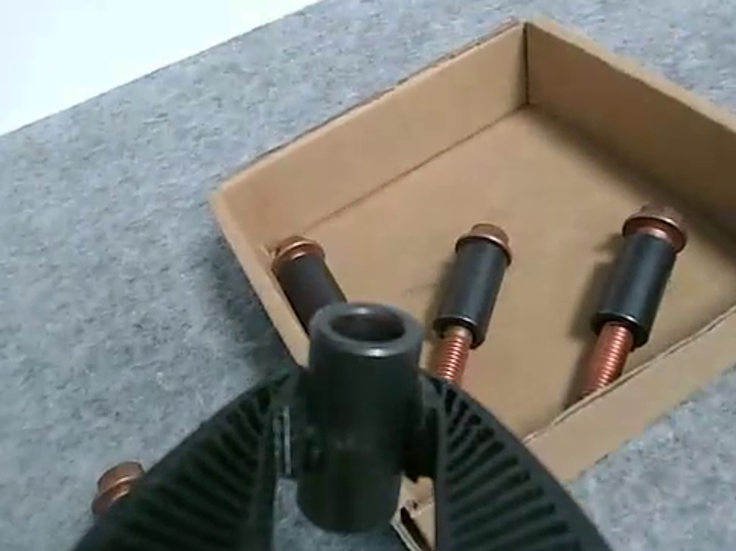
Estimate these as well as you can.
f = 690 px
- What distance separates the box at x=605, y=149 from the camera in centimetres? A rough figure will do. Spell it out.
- twenty-six centimetres
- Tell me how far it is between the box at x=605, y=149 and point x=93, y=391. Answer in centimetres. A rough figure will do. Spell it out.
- twenty-one centimetres
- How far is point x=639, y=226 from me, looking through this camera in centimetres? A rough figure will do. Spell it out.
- twenty-one centimetres
